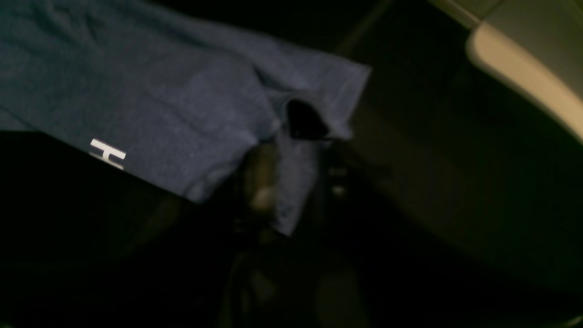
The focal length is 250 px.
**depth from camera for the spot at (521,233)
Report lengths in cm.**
29.6 cm.

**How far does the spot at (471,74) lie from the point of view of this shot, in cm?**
Approximately 31.8 cm.

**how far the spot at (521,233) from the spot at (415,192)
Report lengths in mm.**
Approximately 146 mm.

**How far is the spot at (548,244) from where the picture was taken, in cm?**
Estimated at 29.9 cm.

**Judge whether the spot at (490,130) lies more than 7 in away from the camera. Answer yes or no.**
yes

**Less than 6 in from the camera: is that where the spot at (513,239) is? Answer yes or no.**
no

